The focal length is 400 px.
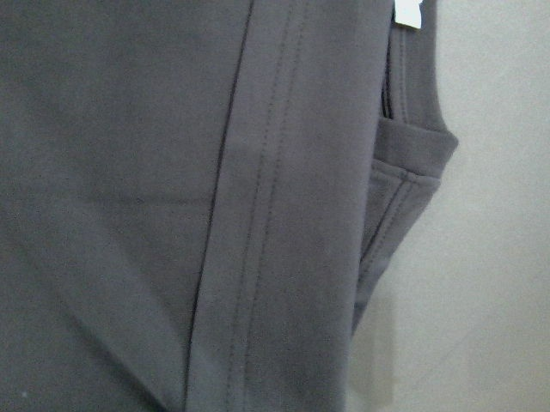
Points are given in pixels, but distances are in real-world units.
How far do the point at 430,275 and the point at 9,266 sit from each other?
157 mm

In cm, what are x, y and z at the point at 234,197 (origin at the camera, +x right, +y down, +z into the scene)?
(-1.5, -0.3, 14.6)

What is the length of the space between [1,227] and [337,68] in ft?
0.438

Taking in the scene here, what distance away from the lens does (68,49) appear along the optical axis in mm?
138

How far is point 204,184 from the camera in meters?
0.145

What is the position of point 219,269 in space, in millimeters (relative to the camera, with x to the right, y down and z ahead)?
(-21, 24, 145)

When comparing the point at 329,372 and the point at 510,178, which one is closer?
the point at 329,372

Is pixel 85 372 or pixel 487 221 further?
pixel 487 221

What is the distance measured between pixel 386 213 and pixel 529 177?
7.0 cm

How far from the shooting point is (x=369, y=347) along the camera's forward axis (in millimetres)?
159

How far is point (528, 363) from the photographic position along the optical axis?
0.172 m

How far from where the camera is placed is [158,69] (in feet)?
0.471

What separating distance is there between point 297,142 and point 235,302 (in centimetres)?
6.4

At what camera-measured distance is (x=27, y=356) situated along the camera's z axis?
13.4cm

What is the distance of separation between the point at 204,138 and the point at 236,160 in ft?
0.046

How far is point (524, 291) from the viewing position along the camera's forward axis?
17.2 cm

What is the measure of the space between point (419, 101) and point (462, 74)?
25 mm

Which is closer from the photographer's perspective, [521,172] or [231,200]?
[231,200]

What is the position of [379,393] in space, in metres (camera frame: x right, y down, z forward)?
(0.041, 0.076, 0.159)

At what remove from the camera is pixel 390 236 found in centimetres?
15.8

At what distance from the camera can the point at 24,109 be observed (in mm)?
135
